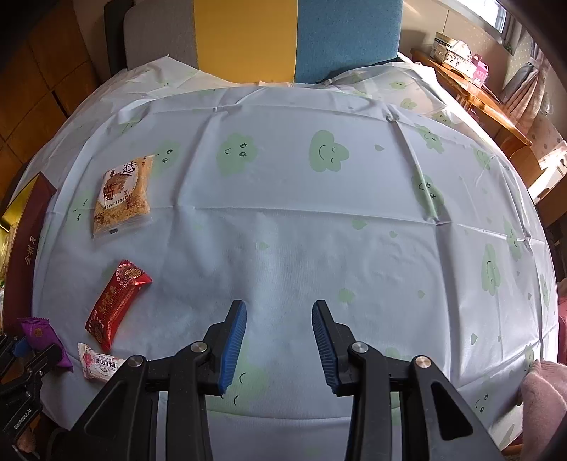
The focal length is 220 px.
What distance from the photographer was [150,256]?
0.552 ft

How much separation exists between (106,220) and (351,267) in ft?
0.767

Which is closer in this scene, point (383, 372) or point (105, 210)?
point (383, 372)

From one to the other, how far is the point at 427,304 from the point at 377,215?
94 millimetres

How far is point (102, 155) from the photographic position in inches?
8.86

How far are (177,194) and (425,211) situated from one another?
0.254 metres

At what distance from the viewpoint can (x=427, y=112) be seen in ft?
1.146

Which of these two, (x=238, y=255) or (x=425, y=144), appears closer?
(x=238, y=255)

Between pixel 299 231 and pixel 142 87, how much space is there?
0.578 meters

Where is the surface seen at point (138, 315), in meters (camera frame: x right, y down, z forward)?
(-0.116, 0.056, 0.147)

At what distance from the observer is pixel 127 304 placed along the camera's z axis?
5.57 inches

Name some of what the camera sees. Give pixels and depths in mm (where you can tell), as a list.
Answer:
- red packet (117,304): 134 mm
- white-pink packet (101,361)
- wooden side table (471,89)
- purple packet (42,337)
- round table (319,220): 183 mm
- tan packet (122,196): 173 mm

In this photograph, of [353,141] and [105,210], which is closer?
[105,210]

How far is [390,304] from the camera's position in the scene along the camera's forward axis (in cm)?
15.4

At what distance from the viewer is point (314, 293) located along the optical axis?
0.520ft

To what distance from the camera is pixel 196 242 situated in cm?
17.4

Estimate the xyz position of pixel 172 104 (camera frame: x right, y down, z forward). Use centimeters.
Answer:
(-16.9, -22.9, 26.2)

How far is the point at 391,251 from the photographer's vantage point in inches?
6.77
